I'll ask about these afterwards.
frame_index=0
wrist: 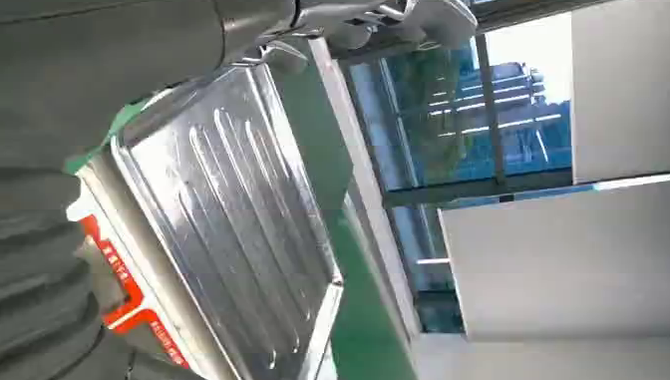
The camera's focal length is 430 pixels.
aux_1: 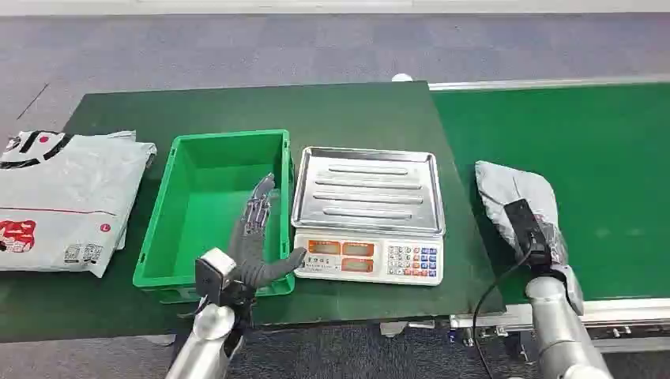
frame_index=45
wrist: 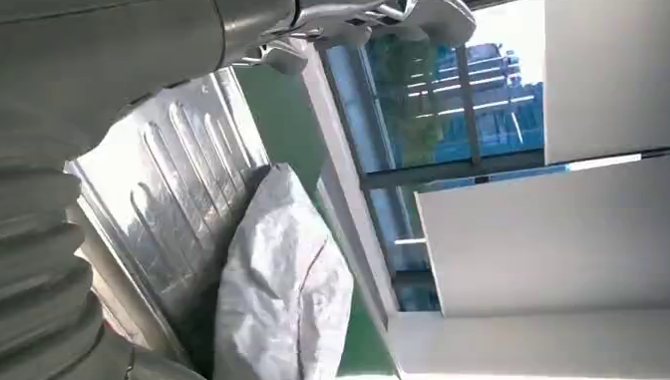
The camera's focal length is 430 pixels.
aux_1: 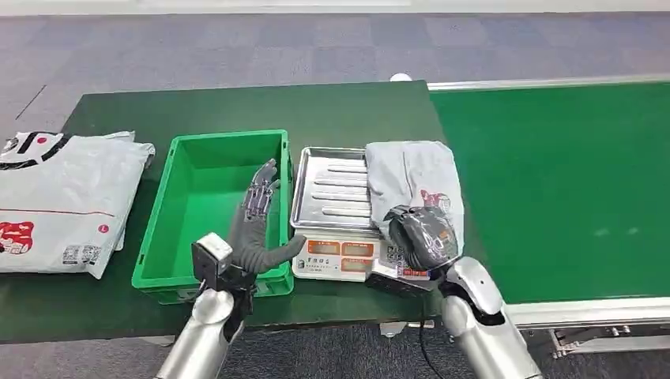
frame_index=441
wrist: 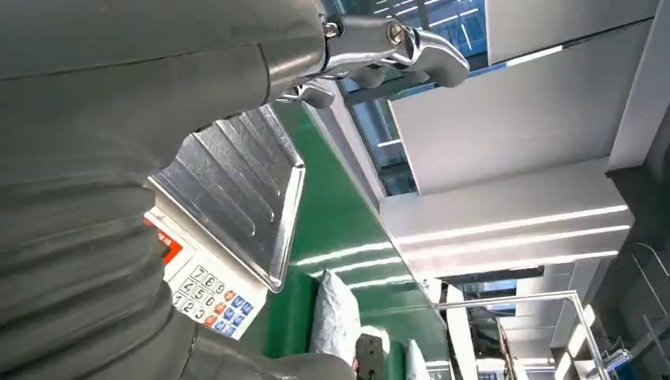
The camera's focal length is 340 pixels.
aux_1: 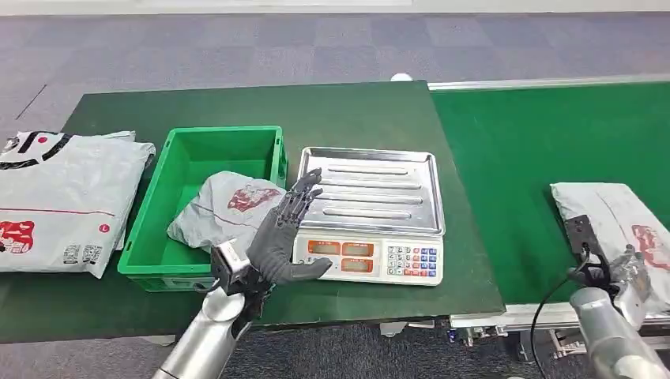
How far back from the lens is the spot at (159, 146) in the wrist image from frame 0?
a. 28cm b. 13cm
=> a.
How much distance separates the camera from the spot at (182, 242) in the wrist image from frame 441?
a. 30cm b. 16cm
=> a.
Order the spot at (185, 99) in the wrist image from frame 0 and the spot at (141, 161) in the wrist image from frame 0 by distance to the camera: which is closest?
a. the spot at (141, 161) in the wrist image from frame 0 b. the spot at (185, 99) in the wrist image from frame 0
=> a.
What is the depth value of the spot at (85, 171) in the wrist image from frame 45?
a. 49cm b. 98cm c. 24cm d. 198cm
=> c.
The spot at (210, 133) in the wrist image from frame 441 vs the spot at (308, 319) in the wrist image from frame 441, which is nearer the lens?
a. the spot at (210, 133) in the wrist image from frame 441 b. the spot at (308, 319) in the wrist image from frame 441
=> a.
